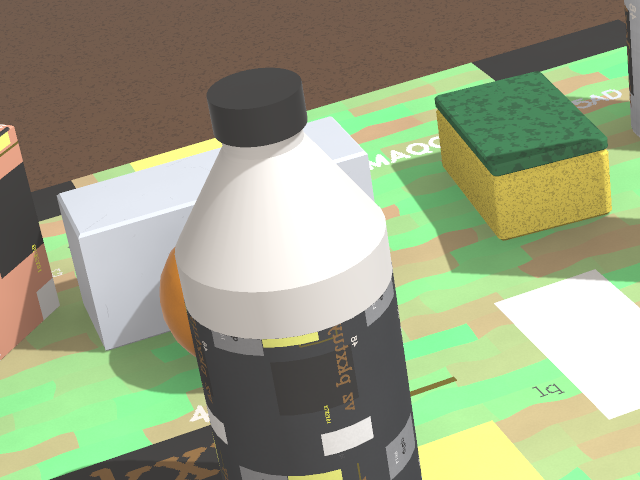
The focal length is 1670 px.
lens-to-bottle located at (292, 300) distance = 0.52 m
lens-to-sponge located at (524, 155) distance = 0.75 m
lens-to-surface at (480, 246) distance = 0.76 m
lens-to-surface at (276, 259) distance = 0.52 m
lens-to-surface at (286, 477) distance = 0.55 m
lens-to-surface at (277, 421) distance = 0.54 m
